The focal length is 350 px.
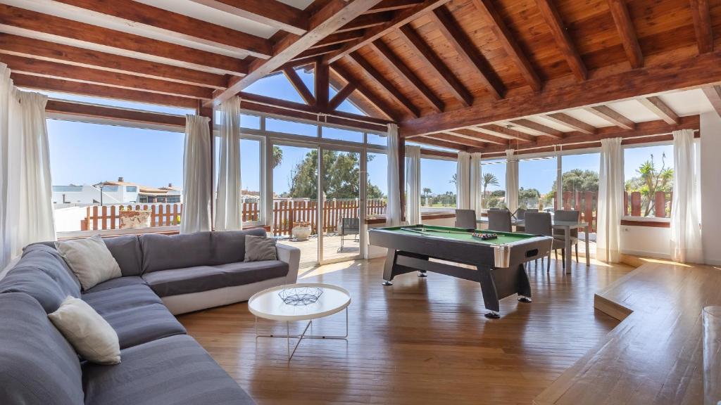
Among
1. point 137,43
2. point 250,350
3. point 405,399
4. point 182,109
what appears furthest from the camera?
point 182,109

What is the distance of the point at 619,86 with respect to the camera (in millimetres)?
4004

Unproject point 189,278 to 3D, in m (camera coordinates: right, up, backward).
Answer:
(-1.75, -0.77, -3.54)

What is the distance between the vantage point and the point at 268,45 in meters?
3.51

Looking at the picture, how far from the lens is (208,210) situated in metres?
4.73

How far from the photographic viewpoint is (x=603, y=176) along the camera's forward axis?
6691 millimetres

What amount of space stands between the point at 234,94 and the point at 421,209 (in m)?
5.08

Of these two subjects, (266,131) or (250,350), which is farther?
(266,131)

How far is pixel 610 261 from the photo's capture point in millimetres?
6406

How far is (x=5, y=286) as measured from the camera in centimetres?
180

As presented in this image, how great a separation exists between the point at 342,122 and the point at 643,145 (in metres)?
5.79

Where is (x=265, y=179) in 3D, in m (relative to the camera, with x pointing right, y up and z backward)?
(-1.48, 0.36, -5.41)

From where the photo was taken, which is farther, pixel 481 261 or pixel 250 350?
pixel 481 261

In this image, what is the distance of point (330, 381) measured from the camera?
7.68ft

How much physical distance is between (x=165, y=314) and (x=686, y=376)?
3447 mm

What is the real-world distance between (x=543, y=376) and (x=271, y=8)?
132 inches

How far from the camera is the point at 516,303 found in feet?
13.0

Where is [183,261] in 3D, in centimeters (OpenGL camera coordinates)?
(-203, -67, -397)

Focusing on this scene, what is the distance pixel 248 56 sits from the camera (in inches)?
151

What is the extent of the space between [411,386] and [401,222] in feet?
15.5

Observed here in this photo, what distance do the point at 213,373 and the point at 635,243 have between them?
7.78m

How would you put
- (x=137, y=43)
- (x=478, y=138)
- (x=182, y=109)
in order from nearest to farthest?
(x=137, y=43)
(x=182, y=109)
(x=478, y=138)

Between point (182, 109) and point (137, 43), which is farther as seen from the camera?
point (182, 109)
